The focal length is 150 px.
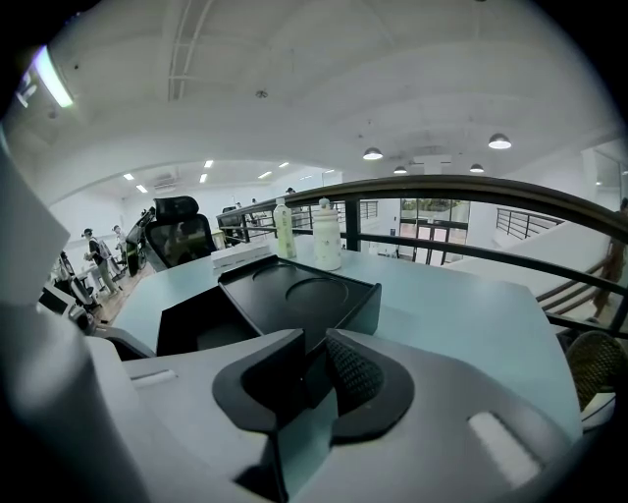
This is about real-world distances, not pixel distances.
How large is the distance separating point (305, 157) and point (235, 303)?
446.0cm

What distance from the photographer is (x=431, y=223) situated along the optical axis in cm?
584.5

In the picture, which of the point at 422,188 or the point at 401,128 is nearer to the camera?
the point at 422,188

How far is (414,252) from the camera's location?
6.26 metres

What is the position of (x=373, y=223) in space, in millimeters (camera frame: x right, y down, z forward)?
(3034, -1652, 7120)

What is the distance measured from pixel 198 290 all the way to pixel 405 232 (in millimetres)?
8304

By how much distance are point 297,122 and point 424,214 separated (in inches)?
255.68

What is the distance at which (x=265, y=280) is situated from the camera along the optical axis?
25.0cm

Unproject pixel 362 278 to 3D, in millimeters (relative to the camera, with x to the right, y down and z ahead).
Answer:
(131, 60, 383)

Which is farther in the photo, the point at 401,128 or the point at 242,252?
the point at 401,128

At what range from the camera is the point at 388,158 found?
5.30 metres

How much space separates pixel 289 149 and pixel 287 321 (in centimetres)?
421.4

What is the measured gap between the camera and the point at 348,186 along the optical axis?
0.59 metres

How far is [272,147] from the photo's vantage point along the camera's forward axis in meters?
2.98

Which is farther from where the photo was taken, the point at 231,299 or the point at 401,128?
the point at 401,128

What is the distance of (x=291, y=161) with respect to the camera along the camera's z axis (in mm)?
3534

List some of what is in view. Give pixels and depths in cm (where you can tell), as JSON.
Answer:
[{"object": "box", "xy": [308, 296], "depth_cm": 20.1}, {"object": "open drawer", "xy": [200, 324]}]

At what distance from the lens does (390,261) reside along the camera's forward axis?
46.6cm
